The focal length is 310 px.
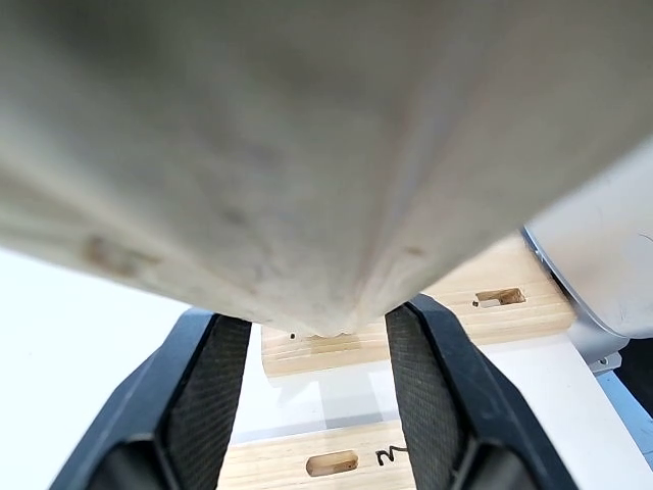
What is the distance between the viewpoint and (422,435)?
0.071 m

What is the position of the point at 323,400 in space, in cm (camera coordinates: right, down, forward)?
(-0.2, 8.6, 19.9)

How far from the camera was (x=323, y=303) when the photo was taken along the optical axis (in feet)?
0.225

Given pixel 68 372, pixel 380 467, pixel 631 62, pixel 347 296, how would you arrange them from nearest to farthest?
pixel 631 62
pixel 347 296
pixel 380 467
pixel 68 372

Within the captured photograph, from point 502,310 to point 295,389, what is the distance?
15.7cm

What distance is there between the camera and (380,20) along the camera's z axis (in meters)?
0.034

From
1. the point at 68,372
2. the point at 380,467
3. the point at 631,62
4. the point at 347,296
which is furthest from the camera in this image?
the point at 68,372

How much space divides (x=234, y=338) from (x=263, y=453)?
4.71 inches

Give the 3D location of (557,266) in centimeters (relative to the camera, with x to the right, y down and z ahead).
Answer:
(17.2, -0.1, 23.0)

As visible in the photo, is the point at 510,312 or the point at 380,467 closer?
the point at 380,467

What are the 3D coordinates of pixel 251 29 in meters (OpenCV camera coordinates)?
(-0.008, -0.026, 0.034)

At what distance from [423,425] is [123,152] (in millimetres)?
78

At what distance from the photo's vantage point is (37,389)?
0.206 m

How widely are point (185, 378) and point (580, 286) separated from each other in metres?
0.254

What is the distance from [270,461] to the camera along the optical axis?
6.62 inches

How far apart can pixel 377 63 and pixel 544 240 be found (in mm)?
259

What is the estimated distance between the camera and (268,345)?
0.203m

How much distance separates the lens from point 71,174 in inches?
1.76

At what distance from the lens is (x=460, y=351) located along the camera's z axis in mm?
69

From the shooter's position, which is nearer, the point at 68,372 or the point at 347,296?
the point at 347,296

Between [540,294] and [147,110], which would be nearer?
[147,110]

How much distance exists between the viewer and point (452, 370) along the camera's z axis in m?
0.065

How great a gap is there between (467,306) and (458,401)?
18.0 cm
